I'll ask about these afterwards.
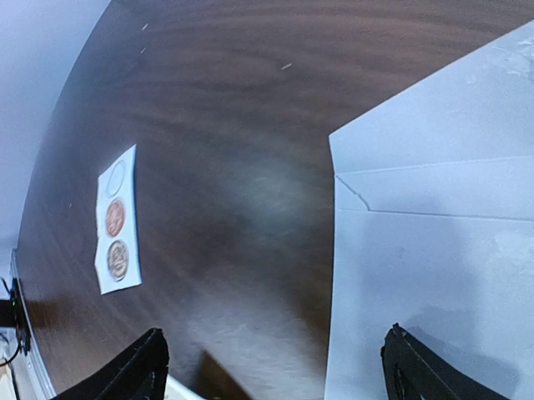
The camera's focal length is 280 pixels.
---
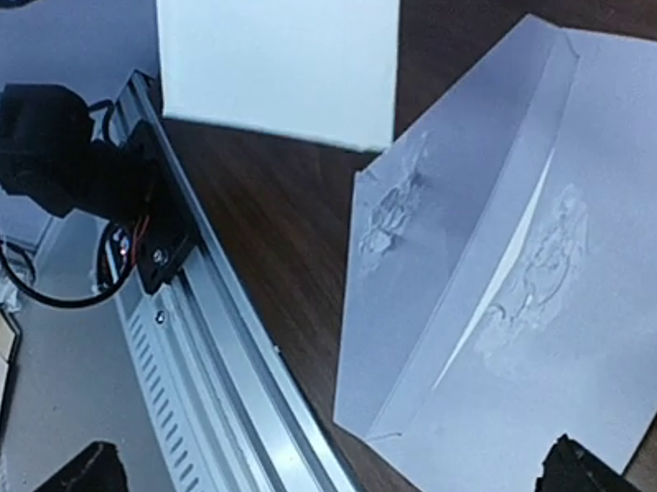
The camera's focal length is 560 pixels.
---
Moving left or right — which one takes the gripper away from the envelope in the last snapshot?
Left.
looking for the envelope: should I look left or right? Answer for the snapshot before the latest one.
Right.
